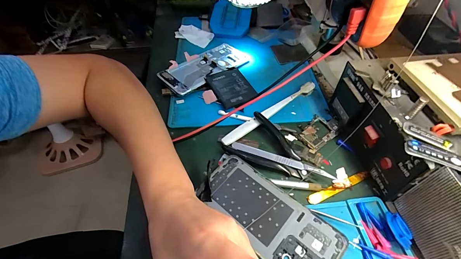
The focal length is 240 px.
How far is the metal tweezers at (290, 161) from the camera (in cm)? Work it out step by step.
Opposite edges: (231, 144), (334, 176)
True span parallel to the image plane ≈ 13.9 cm
Span in the image = sqrt((334 - 231)^2 + (176 - 144)^2) = 108 px
Distance = focal length * true span / span in the image = 240 * 13.9 / 108 = 30.9 cm
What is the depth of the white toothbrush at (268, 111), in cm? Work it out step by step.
Opposite edges: (222, 143), (314, 84)
True span parallel to the image plane ≈ 16.5 cm
Span in the image = sqrt((314 - 222)^2 + (143 - 84)^2) = 109 px
Distance = focal length * true span / span in the image = 240 * 16.5 / 109 = 36.3 cm
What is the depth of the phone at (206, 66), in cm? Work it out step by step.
Opposite edges: (166, 85), (242, 51)
True span parallel to the image plane ≈ 15.0 cm
Span in the image = sqrt((242 - 166)^2 + (85 - 51)^2) = 83 px
Distance = focal length * true span / span in the image = 240 * 15.0 / 83 = 43.4 cm
